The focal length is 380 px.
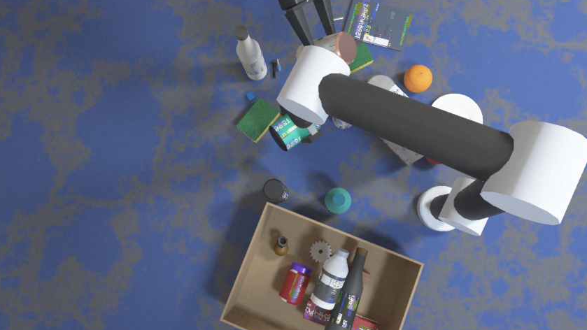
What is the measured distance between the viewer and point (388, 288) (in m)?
0.98

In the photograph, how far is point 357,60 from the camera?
3.453 ft

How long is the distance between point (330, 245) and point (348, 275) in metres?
0.11

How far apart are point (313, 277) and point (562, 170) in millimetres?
699

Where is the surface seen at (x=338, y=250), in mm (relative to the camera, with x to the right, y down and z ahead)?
(107, 201, 877)

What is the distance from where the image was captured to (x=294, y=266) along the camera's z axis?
95.6 cm

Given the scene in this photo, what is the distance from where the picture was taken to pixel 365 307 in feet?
3.22

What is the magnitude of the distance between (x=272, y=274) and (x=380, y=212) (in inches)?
13.29

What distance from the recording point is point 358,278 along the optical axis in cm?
91.2

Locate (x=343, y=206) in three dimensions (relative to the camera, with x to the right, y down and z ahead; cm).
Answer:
(12.3, 10.2, 91.3)

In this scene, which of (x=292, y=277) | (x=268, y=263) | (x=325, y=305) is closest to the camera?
(x=325, y=305)

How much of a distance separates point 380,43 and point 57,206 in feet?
3.39

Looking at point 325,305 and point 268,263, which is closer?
point 325,305

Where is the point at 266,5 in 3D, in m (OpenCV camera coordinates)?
(-0.081, -0.474, 1.124)

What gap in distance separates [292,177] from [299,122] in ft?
1.01

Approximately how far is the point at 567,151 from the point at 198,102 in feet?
2.98

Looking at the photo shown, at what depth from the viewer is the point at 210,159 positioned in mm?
1068

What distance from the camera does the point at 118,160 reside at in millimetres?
1085

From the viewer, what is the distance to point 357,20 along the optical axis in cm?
108.8

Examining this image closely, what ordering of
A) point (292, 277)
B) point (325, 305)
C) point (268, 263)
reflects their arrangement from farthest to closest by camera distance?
point (268, 263), point (292, 277), point (325, 305)

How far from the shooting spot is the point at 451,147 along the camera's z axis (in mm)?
484

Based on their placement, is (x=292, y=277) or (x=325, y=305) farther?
(x=292, y=277)
